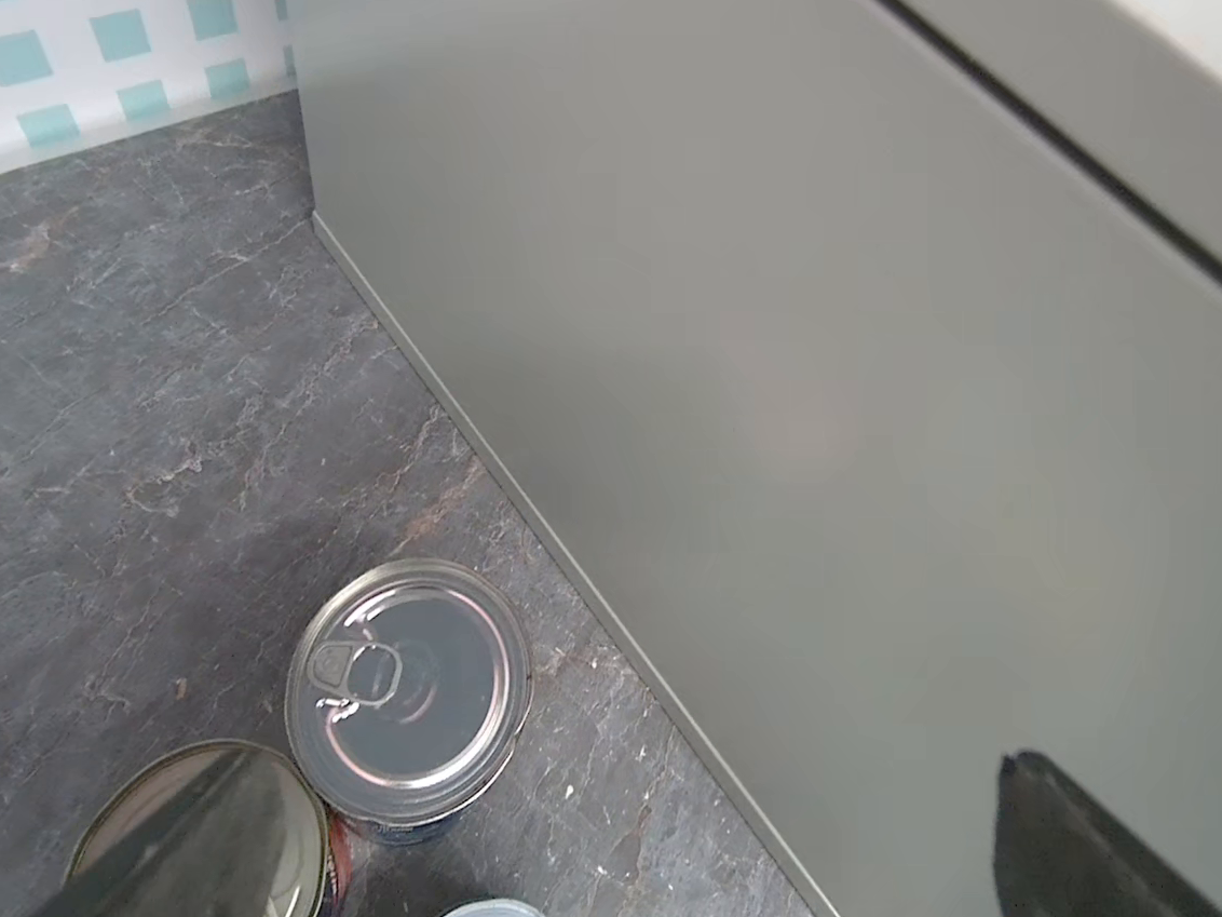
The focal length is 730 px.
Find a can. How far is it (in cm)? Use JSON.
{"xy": [411, 664], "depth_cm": 26.5}
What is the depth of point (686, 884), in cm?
34.5
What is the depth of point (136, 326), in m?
0.421
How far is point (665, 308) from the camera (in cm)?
23.6
